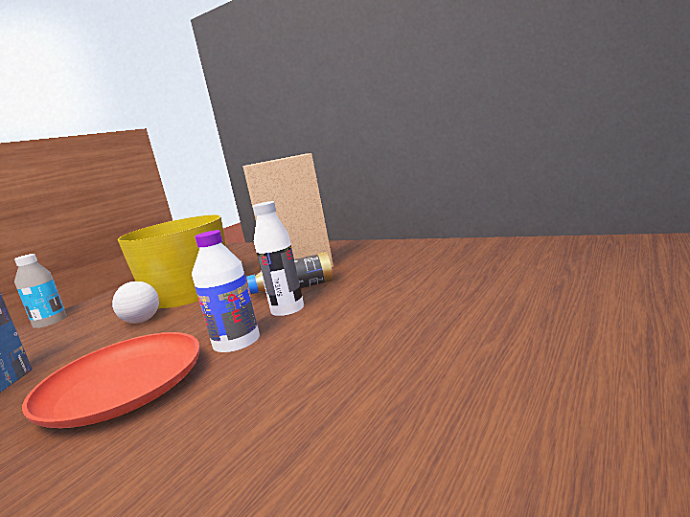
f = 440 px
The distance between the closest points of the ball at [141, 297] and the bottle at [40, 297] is 169 millimetres.
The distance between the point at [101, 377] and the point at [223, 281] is 188 millimetres.
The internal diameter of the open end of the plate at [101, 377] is 173 millimetres.
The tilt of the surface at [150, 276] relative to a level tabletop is 84 degrees.
